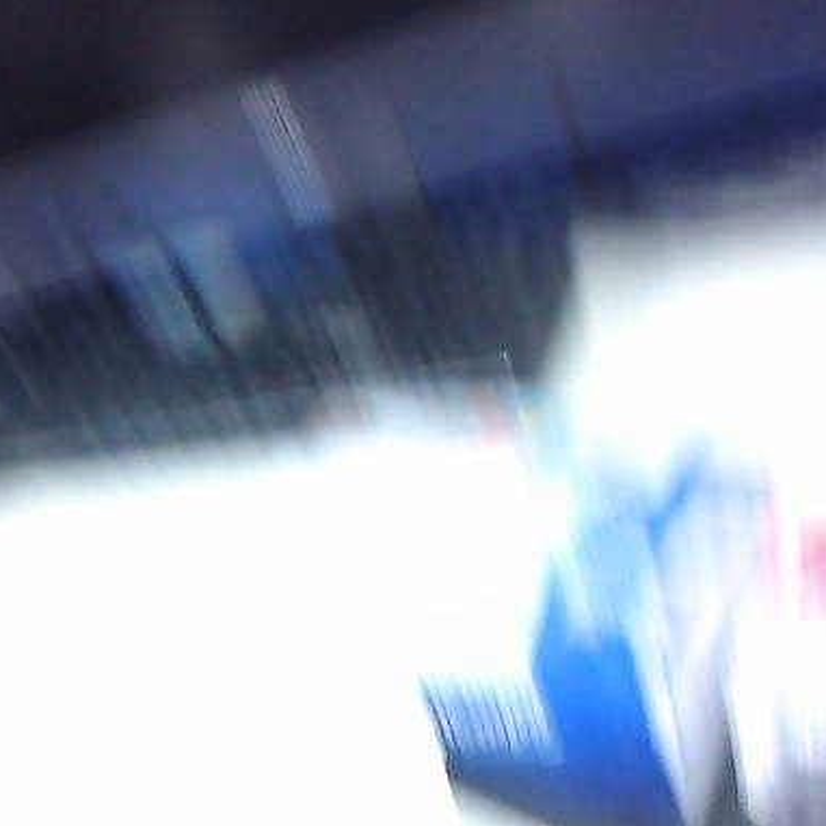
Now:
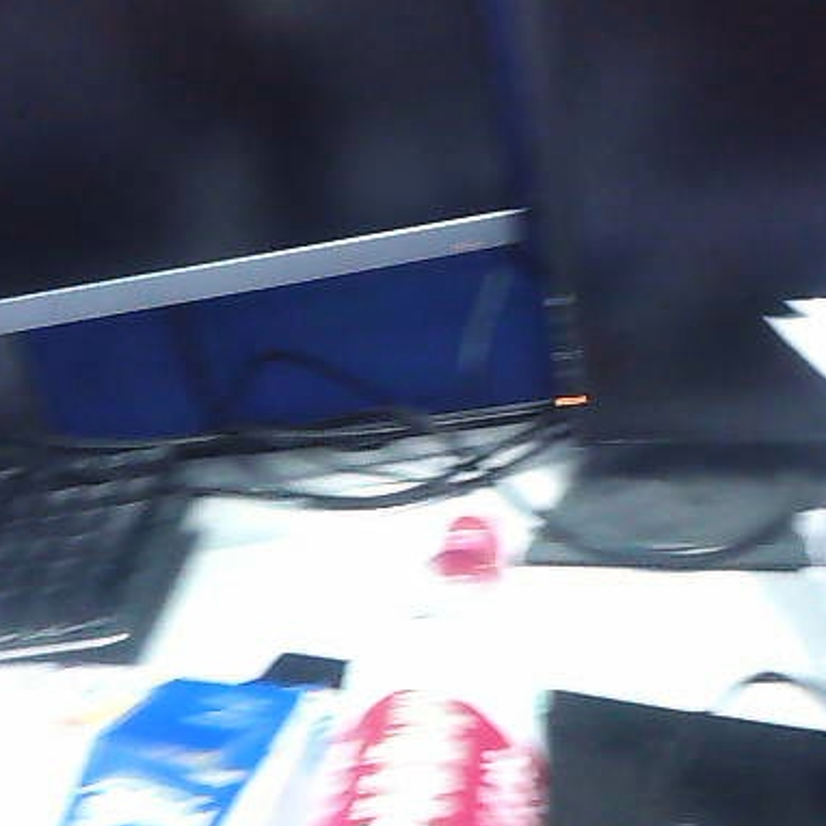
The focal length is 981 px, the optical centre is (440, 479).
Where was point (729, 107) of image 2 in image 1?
out of view
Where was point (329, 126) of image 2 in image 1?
out of view
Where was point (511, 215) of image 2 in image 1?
out of view
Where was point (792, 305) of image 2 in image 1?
out of view
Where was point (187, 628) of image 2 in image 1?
[578, 362]
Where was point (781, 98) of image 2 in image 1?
out of view
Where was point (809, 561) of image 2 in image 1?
out of view
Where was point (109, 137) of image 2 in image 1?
out of view
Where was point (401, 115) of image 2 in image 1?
out of view
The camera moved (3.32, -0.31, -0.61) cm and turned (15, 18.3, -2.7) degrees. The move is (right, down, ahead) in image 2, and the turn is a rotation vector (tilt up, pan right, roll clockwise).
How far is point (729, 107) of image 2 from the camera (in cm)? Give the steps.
Same point in image 1: out of view, so can't triangulate
Depth ≈ 36.8 cm
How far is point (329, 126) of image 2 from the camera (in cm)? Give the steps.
Same point in image 1: out of view, so can't triangulate
Depth ≈ 43.4 cm
